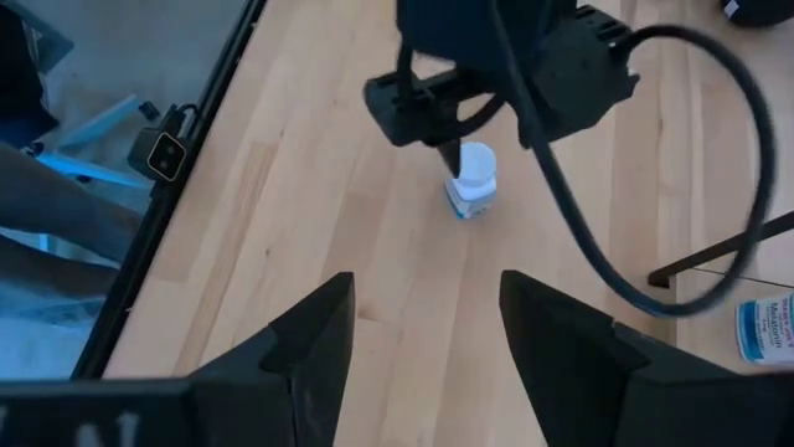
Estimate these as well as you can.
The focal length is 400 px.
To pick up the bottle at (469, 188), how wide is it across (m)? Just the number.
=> 0.046
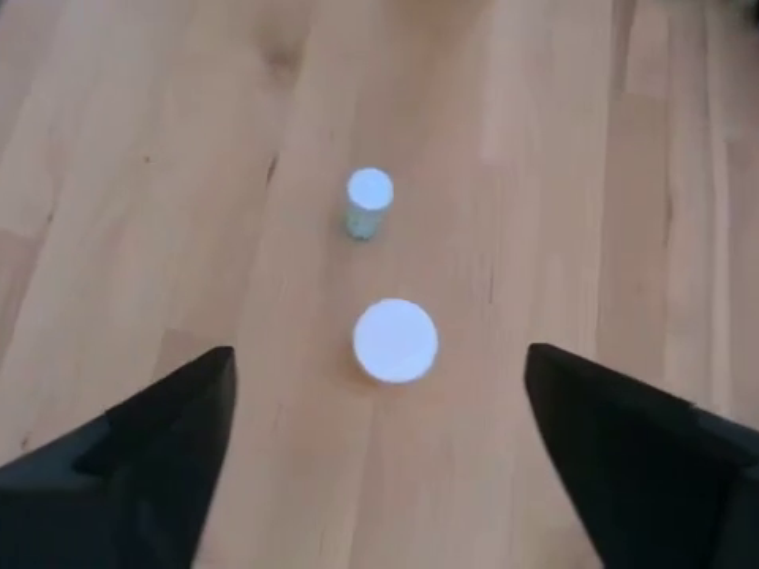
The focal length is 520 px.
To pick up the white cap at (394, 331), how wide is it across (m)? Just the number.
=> 0.045
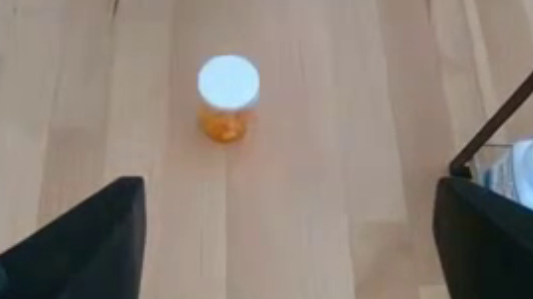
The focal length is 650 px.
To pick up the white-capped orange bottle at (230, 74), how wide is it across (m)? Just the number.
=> 0.039
